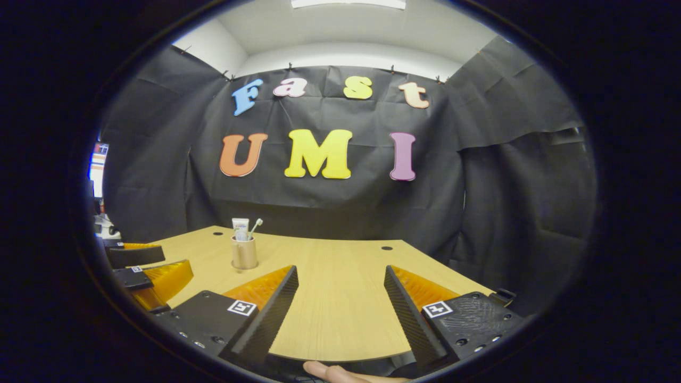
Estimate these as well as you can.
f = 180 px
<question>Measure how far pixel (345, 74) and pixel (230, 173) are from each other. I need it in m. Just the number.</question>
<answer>1.102</answer>
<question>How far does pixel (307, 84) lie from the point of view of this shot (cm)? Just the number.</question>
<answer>90.9</answer>
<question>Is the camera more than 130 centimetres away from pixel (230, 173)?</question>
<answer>no</answer>
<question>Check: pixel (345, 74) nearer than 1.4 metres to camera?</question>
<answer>yes</answer>
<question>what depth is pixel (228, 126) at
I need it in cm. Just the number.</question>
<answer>85.7</answer>
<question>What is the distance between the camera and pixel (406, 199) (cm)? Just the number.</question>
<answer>87.9</answer>
